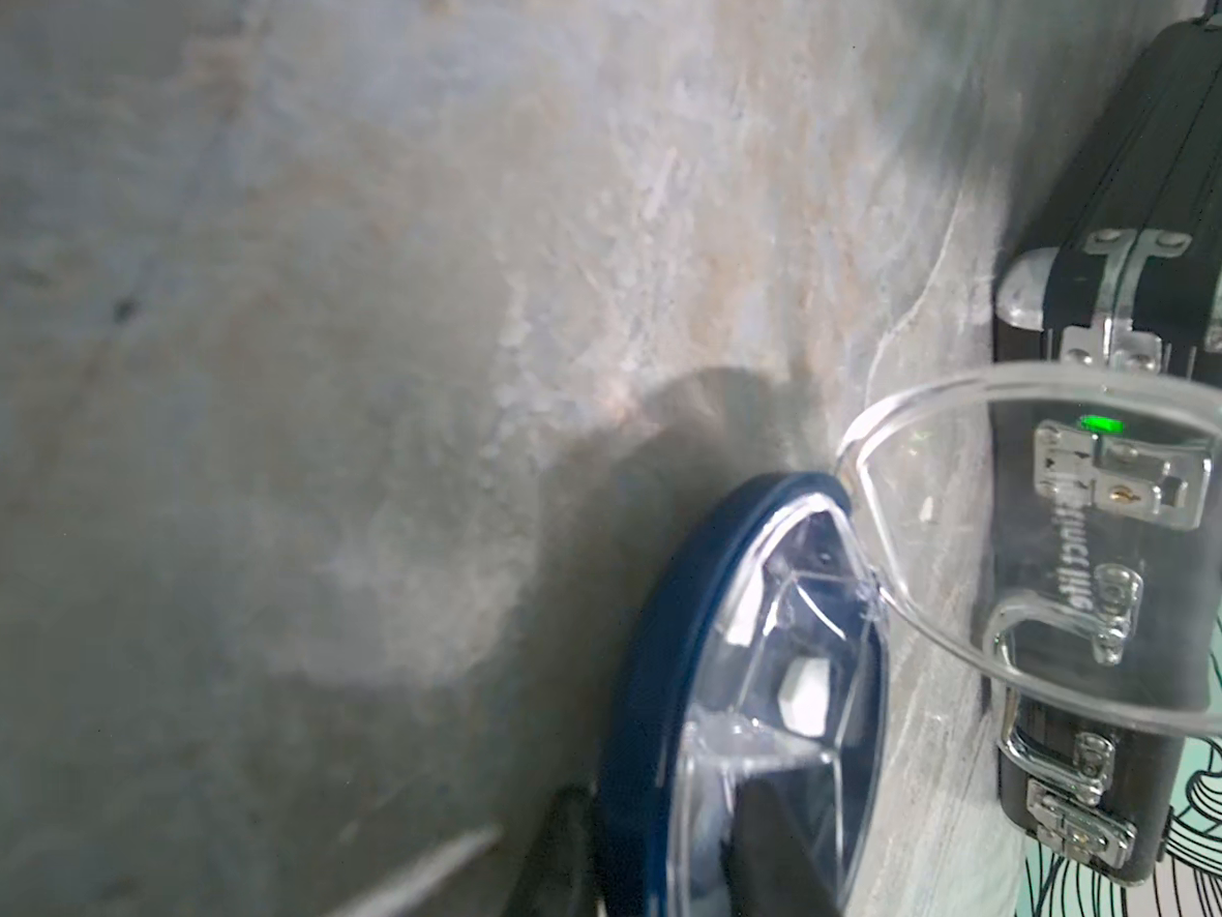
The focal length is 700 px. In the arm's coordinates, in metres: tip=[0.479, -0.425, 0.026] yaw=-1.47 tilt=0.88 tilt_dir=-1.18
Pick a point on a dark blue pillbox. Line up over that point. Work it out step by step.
Dark blue pillbox: at (649, 691)
Spot straight below the gripper: (663, 799)
Offset right in the picture ≈ -0.002 m
Offset up in the picture ≈ 0.016 m
Picture right, in the arm's axes = (cos(yaw), sin(yaw)) = (cos(-1.47), sin(-1.47)) = (0.101, -0.995)
Picture up, in the arm's axes = (-sin(yaw), cos(yaw)) = (0.995, 0.101)
Move = offset right × picture right + offset up × picture up = -0.002 × (0.101, -0.995) + 0.016 × (0.995, 0.101) = (0.016, 0.004) m
Target = tip + move = (0.479, -0.425) + (0.016, 0.004) = (0.495, -0.421) m
Length of the move = √(0.016² + 0.004²) = 0.016 m
Lined up before moving (within 0.02 m)? 0.016 < 0.02, so yes
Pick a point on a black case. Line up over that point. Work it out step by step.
Black case: at (1187, 153)
Spot straight below the gripper: (663, 799)
Offset right in the picture ≈ 0.205 m
Offset up in the picture ≈ 0.090 m
Picture right, in the arm's axes = (cos(yaw), sin(yaw)) = (cos(-1.47), sin(-1.47)) = (0.101, -0.995)
Picture up, in the arm's axes = (-sin(yaw), cos(yaw)) = (0.995, 0.101)
Move = offset right × picture right + offset up × picture up = 0.205 × (0.101, -0.995) + 0.090 × (0.995, 0.101) = (0.110, -0.195) m
Target = tip + move = (0.479, -0.425) + (0.110, -0.195) = (0.589, -0.620) m
Length of the move = √(0.110² + (-0.195)²) = 0.224 m
Lined up before moving (within 0.02 m)? 0.224 ≥ 0.02, so no
